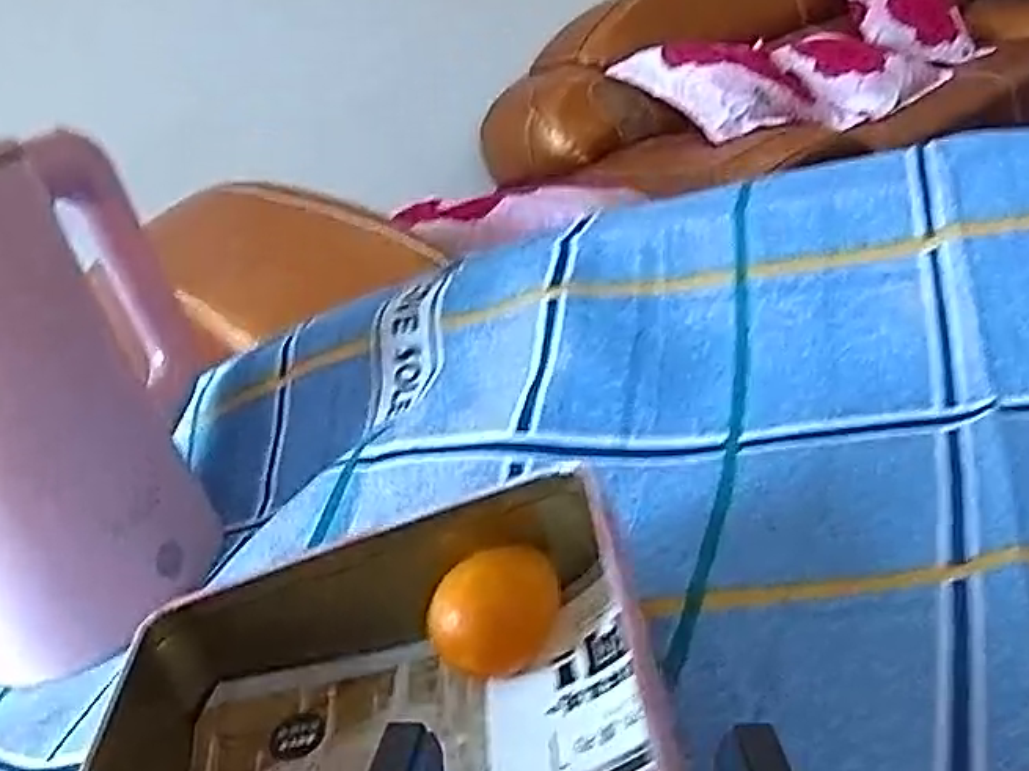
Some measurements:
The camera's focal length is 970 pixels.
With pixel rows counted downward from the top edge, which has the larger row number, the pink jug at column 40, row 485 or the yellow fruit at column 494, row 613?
The yellow fruit

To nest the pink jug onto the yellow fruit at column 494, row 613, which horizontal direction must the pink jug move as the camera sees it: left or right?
Right

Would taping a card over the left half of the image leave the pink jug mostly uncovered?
No

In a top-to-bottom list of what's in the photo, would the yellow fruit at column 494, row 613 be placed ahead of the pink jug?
No

